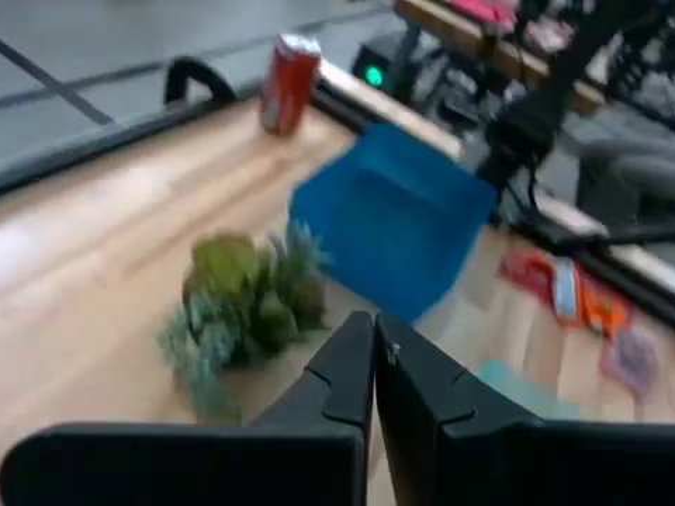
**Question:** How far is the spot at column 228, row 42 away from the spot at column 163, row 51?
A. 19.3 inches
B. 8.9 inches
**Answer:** A

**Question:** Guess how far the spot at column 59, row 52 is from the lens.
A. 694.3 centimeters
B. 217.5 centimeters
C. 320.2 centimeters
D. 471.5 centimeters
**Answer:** B

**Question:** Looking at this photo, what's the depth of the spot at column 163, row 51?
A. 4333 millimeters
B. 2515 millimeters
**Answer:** B

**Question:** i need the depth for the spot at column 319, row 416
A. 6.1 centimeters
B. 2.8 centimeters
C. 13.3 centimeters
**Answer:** A

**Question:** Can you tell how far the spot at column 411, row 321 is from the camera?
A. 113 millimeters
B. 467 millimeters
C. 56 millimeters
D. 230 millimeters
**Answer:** B

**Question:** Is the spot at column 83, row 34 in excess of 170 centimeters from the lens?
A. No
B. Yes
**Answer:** B

